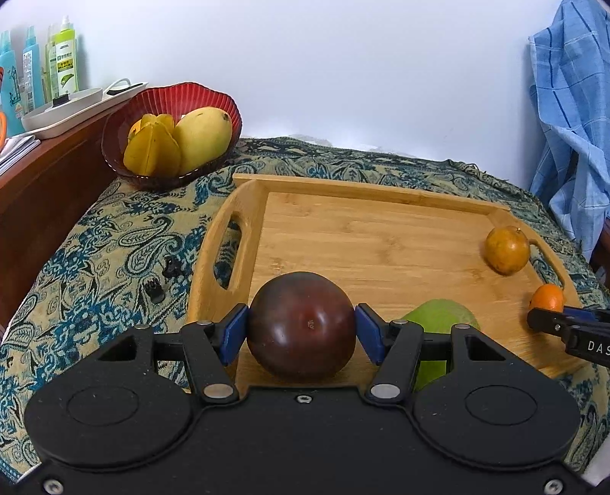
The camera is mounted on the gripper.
> how wide would u say the dark red round fruit seen at x=301, y=323 is
5.3 centimeters
> Depth-wise, which is further back, the dark red round fruit seen at x=301, y=323 or the wooden tray?
The wooden tray
> In terms of distance to the camera, which is greater: the green fruit seen at x=437, y=315 or the red basket?
The red basket
> Compute the norm of the vector from the wooden tray seen at x=397, y=248 to the dark red round fruit seen at x=301, y=323.
17.3 centimeters
